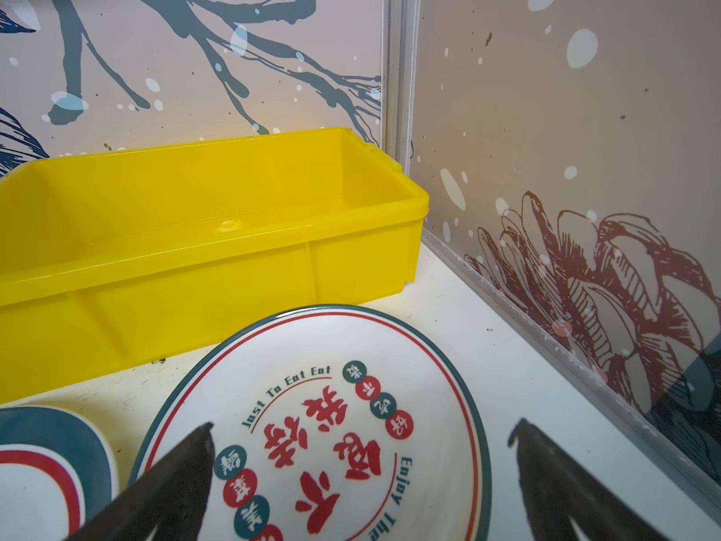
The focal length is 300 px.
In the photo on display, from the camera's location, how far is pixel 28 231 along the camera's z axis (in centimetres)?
30.3

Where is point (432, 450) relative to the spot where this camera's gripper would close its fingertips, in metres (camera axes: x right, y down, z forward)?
(0.046, 0.059, 0.101)

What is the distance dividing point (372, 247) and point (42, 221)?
13.87 inches

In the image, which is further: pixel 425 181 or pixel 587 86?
pixel 425 181

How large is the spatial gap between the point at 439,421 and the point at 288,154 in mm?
344

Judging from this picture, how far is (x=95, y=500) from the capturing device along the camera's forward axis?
16.9 centimetres

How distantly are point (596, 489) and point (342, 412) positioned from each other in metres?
0.171

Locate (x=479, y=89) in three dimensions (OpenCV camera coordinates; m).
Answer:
(0.128, -0.181, 0.319)

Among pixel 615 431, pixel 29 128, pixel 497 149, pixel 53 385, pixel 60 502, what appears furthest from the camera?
pixel 29 128

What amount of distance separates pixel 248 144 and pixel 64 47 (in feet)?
0.648

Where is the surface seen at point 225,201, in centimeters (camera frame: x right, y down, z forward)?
(-18.2, -8.7, 41.3)

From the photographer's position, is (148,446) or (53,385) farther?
(53,385)

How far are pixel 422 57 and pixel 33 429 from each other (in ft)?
1.648

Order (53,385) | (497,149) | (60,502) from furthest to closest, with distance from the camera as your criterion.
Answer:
(497,149) → (53,385) → (60,502)

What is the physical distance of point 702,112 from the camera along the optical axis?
17.0 centimetres

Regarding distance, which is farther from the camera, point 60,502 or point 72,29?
point 72,29

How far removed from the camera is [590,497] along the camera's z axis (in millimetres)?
65

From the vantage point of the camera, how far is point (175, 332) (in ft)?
0.819

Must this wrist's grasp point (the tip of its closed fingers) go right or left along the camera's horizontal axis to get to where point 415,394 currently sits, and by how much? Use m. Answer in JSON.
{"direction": "right", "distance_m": 0.040}

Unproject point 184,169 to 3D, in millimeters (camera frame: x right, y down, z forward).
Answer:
(-219, -118, 383)

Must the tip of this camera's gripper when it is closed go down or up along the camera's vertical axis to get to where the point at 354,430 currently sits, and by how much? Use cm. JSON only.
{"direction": "down", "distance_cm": 5.2}

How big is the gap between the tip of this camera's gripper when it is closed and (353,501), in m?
0.111

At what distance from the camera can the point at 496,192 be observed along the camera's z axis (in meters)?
0.334

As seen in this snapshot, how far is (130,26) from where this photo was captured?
0.336 m

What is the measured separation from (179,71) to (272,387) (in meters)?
0.372

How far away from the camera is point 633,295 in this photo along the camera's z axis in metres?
0.232

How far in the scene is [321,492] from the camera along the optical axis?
0.589 ft
